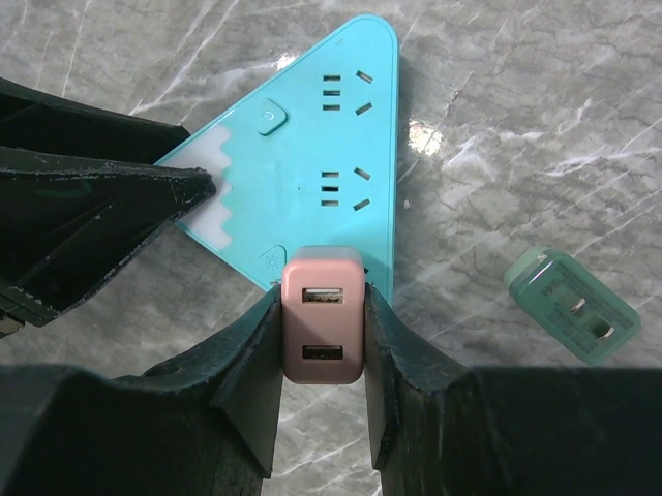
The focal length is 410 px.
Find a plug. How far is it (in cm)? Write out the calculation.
Position in the image: (548, 283)
Edge pixels: (518, 258), (620, 346)
Size in the image = √((620 - 518)² + (346 - 258)²) = 135 px
Physical size ≈ 5.3 cm
Distance from the camera = focal length · physical size / size in the image = 410 · 5.3 / 135 = 16.1 cm
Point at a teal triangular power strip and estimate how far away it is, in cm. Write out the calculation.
Position in the image: (300, 157)
Edge pixels: (171, 152), (395, 159)
Size in the image = √((395 - 171)² + (159 - 152)²) = 224 px
Physical size ≈ 10.2 cm
Distance from the camera = focal length · physical size / size in the image = 410 · 10.2 / 224 = 18.7 cm
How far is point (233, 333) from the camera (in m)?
0.101
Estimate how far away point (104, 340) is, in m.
0.267
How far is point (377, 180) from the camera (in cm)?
17.9
